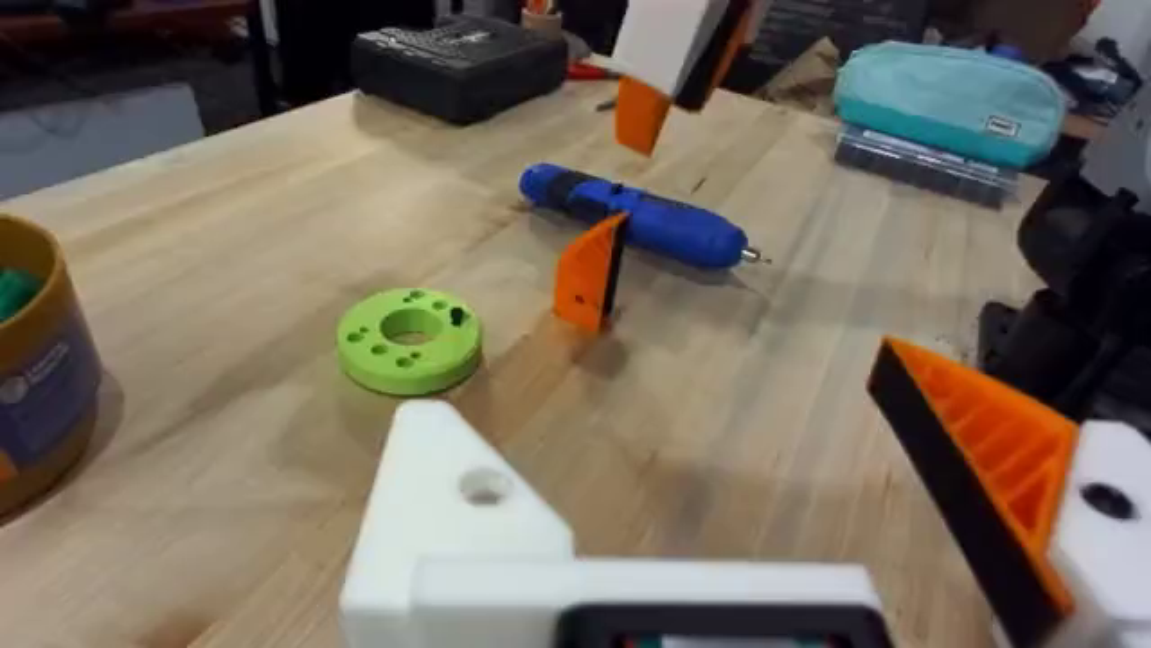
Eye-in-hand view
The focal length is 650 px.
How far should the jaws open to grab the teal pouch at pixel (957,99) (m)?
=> 0.110m.
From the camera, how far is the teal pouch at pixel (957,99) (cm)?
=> 73.0cm.
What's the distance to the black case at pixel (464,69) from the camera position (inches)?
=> 27.4in.
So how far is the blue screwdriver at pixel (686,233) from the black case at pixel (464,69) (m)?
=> 0.335m.
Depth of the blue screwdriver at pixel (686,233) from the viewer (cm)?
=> 52.2cm.
